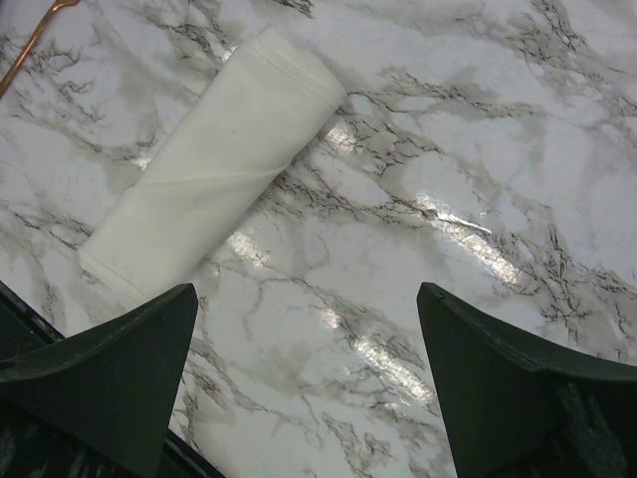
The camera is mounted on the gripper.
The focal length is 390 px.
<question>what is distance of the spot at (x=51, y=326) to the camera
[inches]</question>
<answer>It's 15.1 in away.</answer>
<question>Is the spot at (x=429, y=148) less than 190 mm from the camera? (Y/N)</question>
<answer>N.</answer>
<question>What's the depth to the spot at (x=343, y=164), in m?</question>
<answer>About 0.325 m from the camera.</answer>
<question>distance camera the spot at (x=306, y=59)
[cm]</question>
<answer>The spot at (x=306, y=59) sits about 30.0 cm away.</answer>
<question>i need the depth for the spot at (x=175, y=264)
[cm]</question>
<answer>34.1 cm.</answer>
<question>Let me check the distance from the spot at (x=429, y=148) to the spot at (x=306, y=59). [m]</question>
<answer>0.120 m or so.</answer>
